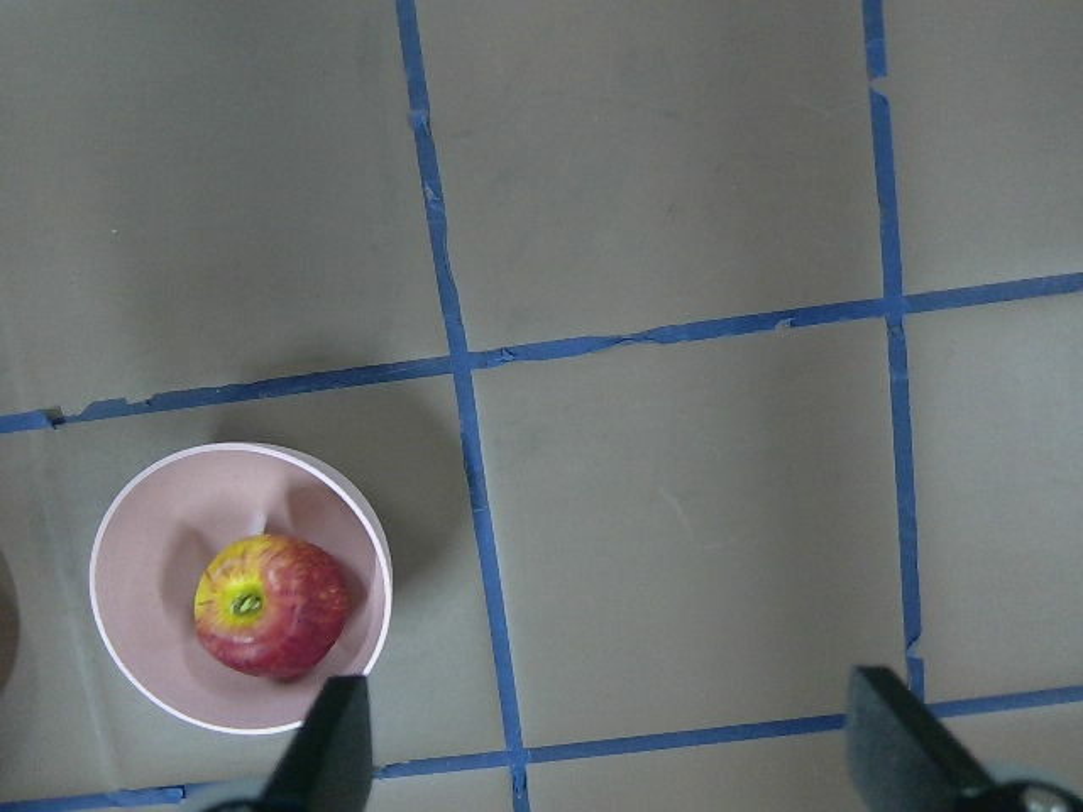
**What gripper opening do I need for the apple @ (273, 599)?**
About 7 cm.

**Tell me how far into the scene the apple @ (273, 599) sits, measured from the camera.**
About 39 cm.

